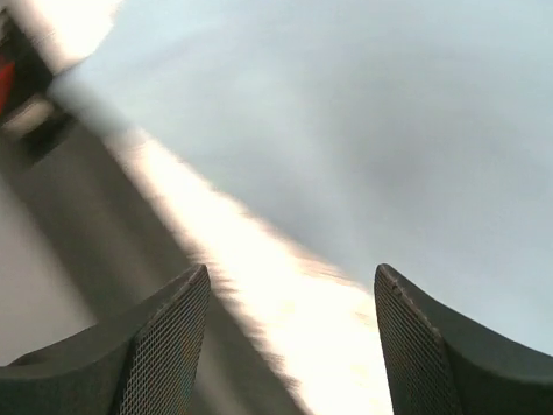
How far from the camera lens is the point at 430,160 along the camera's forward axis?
225 mm

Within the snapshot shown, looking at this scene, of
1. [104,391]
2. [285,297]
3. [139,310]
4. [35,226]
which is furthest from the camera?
[35,226]

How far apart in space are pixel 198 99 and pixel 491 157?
0.164 m

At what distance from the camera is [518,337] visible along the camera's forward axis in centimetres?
22.2

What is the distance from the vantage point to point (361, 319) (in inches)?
10.06

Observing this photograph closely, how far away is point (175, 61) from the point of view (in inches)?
10.80

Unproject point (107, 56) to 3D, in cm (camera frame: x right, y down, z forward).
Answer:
(-10.7, -9.5, 29.4)

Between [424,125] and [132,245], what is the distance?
20.6 cm

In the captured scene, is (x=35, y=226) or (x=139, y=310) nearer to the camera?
(x=139, y=310)

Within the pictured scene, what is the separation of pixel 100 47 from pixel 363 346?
0.245 m

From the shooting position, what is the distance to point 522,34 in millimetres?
198

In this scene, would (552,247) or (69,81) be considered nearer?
(552,247)

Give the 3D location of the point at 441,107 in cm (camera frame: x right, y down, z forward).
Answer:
(8.0, -4.8, 21.8)

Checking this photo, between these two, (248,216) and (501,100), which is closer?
(501,100)

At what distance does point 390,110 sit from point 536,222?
0.088 meters

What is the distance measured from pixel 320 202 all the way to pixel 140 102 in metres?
0.132

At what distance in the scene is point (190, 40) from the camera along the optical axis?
0.268 meters

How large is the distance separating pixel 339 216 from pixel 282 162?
0.044 metres

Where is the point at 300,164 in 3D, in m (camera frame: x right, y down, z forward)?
(0.014, -0.023, 0.253)

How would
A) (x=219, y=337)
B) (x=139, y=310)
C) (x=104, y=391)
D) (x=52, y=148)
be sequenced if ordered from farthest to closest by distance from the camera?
(x=52, y=148), (x=219, y=337), (x=139, y=310), (x=104, y=391)

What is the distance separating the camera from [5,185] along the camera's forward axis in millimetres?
358

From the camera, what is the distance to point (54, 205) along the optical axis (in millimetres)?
340

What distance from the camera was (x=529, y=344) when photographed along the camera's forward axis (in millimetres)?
221
